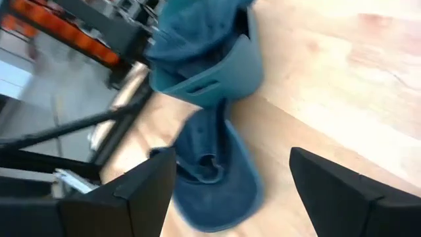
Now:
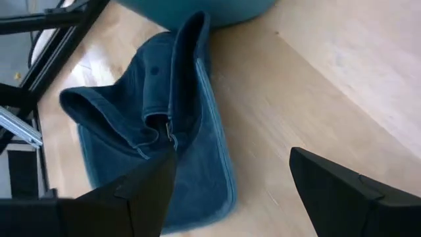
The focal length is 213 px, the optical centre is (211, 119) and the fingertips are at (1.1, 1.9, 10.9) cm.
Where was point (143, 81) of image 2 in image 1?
[192, 138]
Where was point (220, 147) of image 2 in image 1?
[250, 167]
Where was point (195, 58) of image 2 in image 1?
[224, 119]
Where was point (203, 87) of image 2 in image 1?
[232, 133]
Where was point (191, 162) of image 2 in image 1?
[231, 180]
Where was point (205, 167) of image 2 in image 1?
[242, 180]
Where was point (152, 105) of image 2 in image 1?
[202, 150]
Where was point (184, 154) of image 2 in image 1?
[226, 176]
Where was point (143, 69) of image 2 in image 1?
[190, 132]
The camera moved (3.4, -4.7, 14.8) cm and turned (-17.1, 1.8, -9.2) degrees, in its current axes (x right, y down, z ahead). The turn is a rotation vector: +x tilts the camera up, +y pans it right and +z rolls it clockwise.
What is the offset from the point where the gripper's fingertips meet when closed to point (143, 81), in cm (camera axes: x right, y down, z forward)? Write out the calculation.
Same point in image 1: (192, 138)
Lens distortion: small
With the camera's turn undone = (192, 138) rotated by (17.1, -1.8, 9.2) degrees = (187, 70)
Disparity in x = 187 - 143 = 44 px
Pixels from centre = 187 - 211 = -24 px
Depth = (focal length × move right - pixels from centre × move ahead) / disparity = (213 × 3.4 - (-24) × 14.8) / 44 = (724.2 - (-355.2)) / 44 = 1079.4 / 44 = 24.5 cm
Right of the camera = (x - centre x) × depth / focal length = (143 - 211) × 24.5 / 213 = -7.8 cm
Down from the camera = (y - centre y) × depth / focal length = (81 - 119) × 24.5 / 213 = -4.4 cm
From the fingertips = (right, down, depth) - fingertips = (-7.8, -4.4, 24.5) - (1.1, 1.9, 10.9) = (-8.9, -6.3, 13.6) cm
If I closed now, would that point be between the fingertips? no
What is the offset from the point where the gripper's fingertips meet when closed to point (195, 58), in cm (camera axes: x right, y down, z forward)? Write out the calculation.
Same point in image 1: (224, 119)
Lens distortion: small
With the camera's turn undone = (224, 119) rotated by (17.1, -1.8, 9.2) degrees = (223, 55)
Disparity in x = 223 - 195 = 28 px
Pixels from centre = 223 - 211 = 12 px
Depth = (focal length × move right - pixels from centre × move ahead) / disparity = (213 × 3.4 - 12 × 14.8) / 28 = (724.2 - 177.6) / 28 = 546.6 / 28 = 19.5 cm
Right of the camera = (x - centre x) × depth / focal length = (195 - 211) × 19.5 / 213 = -1.5 cm
Down from the camera = (y - centre y) × depth / focal length = (58 - 119) × 19.5 / 213 = -5.6 cm
From the fingertips = (right, down, depth) - fingertips = (-1.5, -5.6, 19.5) - (1.1, 1.9, 10.9) = (-2.6, -7.5, 8.6) cm
If I closed now, would that point be between the fingertips? no
